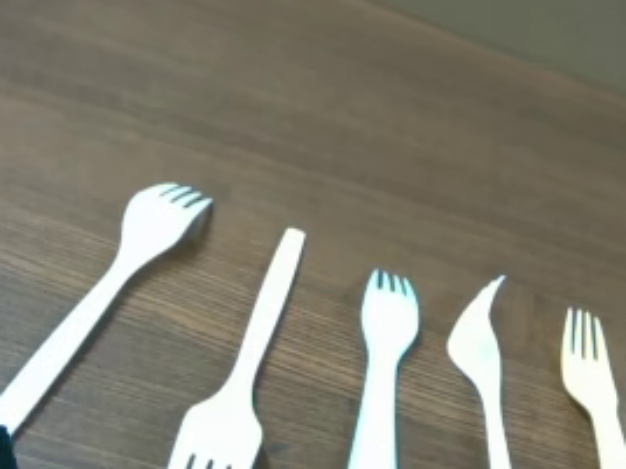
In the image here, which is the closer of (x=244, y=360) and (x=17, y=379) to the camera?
(x=17, y=379)

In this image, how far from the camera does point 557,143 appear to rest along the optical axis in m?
0.51

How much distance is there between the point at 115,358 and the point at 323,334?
3.36 inches

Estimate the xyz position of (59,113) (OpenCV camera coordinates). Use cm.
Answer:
(-12.8, -6.2, 39.5)

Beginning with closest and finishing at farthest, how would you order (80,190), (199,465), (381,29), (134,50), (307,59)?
(199,465), (80,190), (134,50), (307,59), (381,29)

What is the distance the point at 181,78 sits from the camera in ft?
1.47

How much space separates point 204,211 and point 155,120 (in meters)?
0.08

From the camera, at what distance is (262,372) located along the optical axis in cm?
30.5

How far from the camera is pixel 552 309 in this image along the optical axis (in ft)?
1.24

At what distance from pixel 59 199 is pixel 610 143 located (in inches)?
14.97

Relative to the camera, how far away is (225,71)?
46.8 cm

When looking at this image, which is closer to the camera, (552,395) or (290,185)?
(552,395)

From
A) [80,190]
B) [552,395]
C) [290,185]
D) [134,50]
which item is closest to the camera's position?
[552,395]

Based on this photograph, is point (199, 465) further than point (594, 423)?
No

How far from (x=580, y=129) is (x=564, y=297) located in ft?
0.64

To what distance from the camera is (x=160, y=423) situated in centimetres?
27.8

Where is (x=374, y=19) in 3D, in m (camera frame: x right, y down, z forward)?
(0.049, -0.168, 0.583)

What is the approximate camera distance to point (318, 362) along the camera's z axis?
316 millimetres

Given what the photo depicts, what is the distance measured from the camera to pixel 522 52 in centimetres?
60.3

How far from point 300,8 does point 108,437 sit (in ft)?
1.25

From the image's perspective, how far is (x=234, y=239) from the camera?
35.9 cm

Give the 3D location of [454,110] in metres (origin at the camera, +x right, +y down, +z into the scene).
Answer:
(0.096, -0.084, 0.506)

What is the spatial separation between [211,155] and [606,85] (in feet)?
1.20
